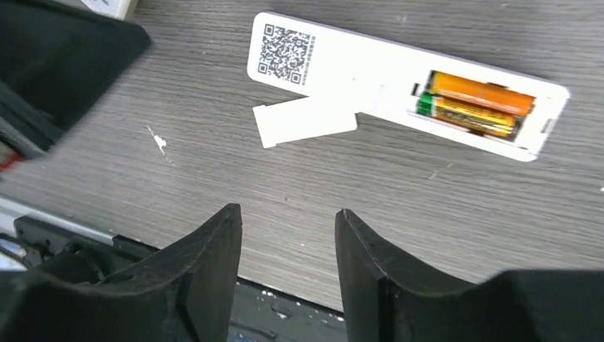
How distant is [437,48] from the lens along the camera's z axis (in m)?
0.179

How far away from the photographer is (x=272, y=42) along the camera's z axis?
0.186 m

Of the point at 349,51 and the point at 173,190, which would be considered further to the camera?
the point at 173,190

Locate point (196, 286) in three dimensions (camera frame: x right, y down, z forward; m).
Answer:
(-0.025, 0.027, 0.082)

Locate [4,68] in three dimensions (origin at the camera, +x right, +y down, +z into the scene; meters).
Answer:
(-0.110, -0.038, 0.129)

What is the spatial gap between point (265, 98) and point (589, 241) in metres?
0.192

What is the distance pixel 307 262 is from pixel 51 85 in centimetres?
18.2

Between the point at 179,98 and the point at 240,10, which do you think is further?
the point at 179,98

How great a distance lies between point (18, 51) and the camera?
13.3 centimetres

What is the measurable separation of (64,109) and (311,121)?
126 mm

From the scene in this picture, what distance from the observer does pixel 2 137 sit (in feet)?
0.424

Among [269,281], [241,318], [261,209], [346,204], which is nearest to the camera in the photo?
[346,204]

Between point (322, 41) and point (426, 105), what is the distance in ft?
0.195

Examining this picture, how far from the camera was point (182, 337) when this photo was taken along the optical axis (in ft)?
0.236

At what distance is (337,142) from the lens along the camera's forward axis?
0.215 metres

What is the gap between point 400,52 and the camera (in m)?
0.167

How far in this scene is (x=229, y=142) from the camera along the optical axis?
0.243 m

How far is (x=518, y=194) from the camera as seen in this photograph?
0.188 m

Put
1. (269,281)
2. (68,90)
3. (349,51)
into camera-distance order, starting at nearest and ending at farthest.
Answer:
(68,90), (349,51), (269,281)

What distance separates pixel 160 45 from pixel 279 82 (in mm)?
100

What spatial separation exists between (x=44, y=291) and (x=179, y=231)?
0.876 ft

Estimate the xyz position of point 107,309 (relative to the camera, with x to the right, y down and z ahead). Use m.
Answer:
(-0.025, 0.017, 0.044)

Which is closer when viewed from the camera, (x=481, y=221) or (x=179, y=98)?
(x=481, y=221)
